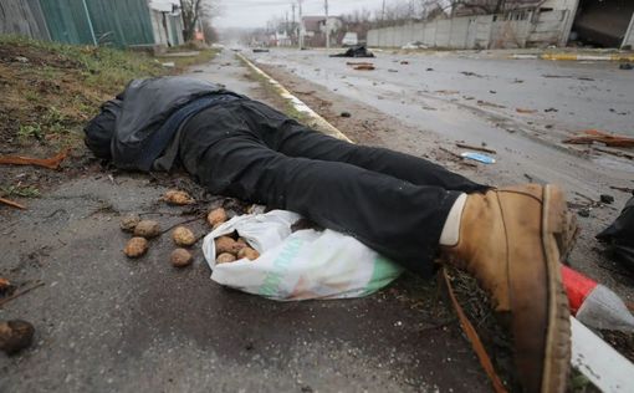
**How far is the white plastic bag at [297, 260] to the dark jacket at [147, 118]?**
about 73.2 cm

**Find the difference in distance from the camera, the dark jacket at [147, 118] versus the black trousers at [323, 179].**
about 31.2 cm

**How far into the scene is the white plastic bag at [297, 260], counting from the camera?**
about 87.5 cm

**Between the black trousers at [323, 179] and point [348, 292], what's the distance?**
about 26.2 cm

